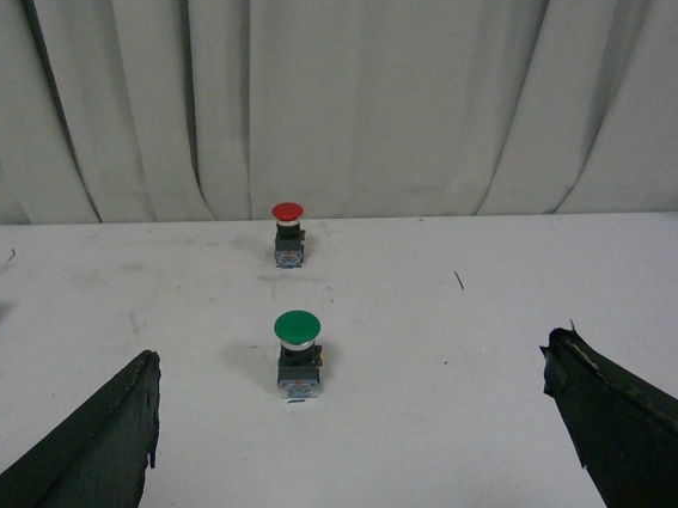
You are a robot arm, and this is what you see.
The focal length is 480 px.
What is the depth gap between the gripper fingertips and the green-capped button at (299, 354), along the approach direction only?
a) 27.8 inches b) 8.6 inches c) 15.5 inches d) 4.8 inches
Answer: b
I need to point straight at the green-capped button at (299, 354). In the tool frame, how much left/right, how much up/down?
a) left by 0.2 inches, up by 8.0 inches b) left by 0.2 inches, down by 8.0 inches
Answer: b
